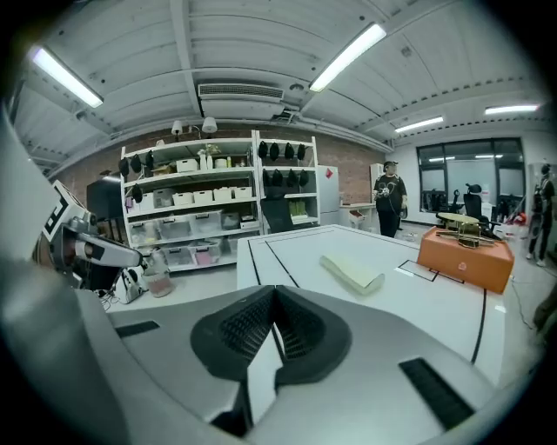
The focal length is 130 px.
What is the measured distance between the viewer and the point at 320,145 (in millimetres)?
2812

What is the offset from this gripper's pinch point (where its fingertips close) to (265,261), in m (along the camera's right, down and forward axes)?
(-0.029, 0.068, 0.281)

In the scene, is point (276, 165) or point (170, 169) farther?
point (276, 165)

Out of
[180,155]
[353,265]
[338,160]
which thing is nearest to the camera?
[353,265]

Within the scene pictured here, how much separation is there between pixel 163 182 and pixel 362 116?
13.946 ft

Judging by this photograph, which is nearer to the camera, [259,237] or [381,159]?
[259,237]

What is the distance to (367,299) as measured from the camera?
0.187 metres

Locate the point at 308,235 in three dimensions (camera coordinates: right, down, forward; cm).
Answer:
(15.0, 6.8, 62.9)

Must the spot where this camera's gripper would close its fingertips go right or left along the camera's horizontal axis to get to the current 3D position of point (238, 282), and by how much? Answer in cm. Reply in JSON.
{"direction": "left", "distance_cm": 8.3}

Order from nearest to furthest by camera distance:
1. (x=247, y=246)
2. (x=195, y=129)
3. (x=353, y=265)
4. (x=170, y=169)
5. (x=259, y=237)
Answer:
(x=353, y=265) → (x=247, y=246) → (x=259, y=237) → (x=170, y=169) → (x=195, y=129)

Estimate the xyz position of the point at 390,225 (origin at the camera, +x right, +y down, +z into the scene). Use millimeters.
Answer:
(1978, 76, 1895)

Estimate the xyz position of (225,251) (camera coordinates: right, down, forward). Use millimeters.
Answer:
(-784, 459, 1880)

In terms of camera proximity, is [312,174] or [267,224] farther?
[312,174]

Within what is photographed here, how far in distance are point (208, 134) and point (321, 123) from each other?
2.242 m

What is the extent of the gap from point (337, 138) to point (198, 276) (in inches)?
167.31

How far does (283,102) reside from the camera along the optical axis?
1.874 metres

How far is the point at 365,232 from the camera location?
0.557 m

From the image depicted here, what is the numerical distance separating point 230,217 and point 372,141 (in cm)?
415.7

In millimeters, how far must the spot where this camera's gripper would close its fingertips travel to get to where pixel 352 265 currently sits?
234

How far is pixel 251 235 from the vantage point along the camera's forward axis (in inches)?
74.77

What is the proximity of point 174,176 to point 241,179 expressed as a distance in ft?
3.726

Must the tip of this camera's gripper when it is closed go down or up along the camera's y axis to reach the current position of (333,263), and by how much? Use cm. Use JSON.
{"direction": "down", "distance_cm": 4.9}

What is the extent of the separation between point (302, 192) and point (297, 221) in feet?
2.456

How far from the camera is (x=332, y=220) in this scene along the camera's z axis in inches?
94.20

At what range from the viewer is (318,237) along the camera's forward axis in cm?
57.3

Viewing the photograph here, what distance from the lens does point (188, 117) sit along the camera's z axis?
1.729 metres

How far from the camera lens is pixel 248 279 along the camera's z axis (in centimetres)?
29.4
